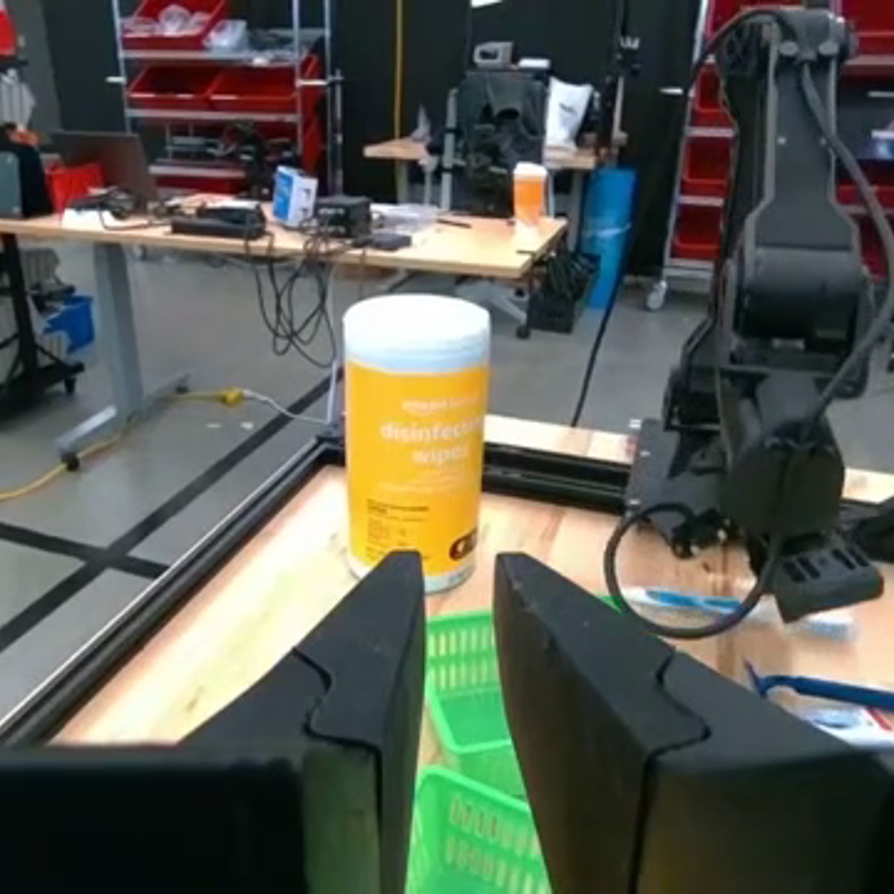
Approach-axis distance from fingertips to the small green plastic basket at 473,833, please. Report lengths in cm. Number only.
20.9
If I want the fingers aimed exactly at the small green plastic basket at 473,833, how do I shift them without going forward (cm)?
3.0 to the right and 25.3 down
